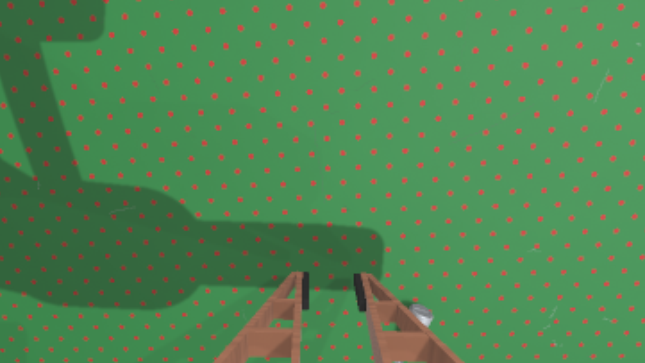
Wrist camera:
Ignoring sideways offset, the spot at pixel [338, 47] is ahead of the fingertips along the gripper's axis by 1.0cm.
